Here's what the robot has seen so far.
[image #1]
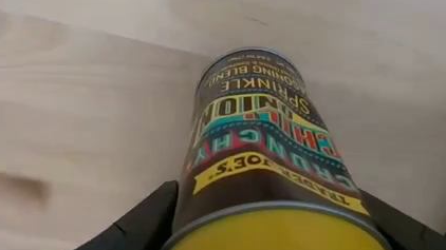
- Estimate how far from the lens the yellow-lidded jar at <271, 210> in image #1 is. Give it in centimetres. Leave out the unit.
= 5.6
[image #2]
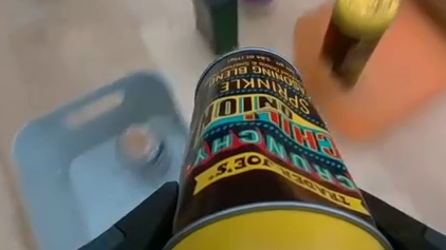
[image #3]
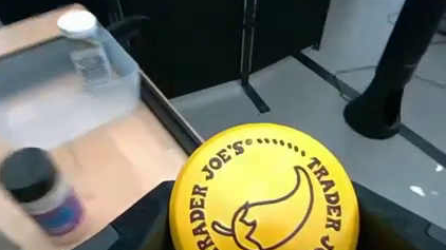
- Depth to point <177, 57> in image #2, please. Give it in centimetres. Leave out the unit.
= 39.3
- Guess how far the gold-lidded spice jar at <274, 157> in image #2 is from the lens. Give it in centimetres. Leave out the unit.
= 7.2
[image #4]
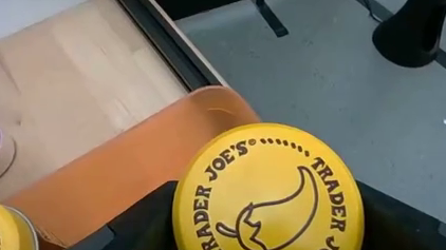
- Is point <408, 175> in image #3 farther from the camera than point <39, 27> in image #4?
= Yes.
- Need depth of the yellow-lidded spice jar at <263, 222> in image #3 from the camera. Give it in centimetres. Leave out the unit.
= 7.8
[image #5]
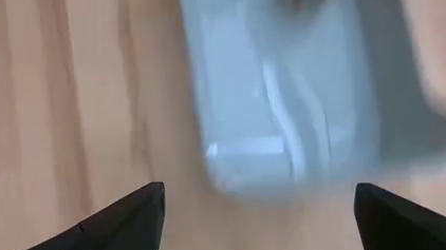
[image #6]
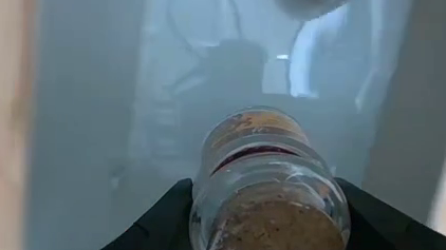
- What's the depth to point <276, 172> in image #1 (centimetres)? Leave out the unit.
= 6.6
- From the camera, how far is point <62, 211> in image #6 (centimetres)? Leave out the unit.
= 18.4
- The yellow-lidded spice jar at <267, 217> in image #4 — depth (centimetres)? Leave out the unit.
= 7.8
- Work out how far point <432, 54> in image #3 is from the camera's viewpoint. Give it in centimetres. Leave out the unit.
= 195.9
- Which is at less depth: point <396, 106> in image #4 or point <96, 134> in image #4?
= point <96, 134> in image #4
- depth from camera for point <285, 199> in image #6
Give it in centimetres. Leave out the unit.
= 7.0
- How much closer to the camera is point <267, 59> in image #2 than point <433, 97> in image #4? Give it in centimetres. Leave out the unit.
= 113.8
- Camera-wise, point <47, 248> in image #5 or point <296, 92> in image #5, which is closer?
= point <47, 248> in image #5
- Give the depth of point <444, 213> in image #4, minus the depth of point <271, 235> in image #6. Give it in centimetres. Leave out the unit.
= 97.1
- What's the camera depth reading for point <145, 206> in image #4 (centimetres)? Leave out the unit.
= 8.5
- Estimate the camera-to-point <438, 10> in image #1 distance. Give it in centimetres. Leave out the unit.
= 15.1
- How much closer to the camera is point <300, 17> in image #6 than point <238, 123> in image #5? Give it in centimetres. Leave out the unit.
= 9.0
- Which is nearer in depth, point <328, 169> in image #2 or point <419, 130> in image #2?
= point <328, 169> in image #2
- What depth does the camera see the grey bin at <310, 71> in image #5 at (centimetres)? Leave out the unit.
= 26.1
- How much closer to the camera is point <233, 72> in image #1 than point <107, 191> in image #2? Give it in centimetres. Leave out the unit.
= 21.4
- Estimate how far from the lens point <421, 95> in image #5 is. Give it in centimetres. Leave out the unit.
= 21.0
